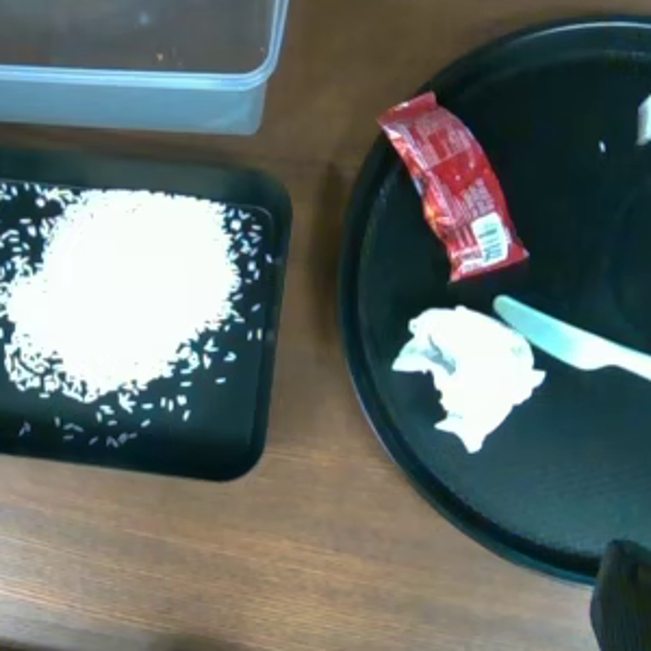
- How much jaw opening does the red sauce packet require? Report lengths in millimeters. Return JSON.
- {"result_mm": 45}
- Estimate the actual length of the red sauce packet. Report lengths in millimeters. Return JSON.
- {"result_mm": 117}
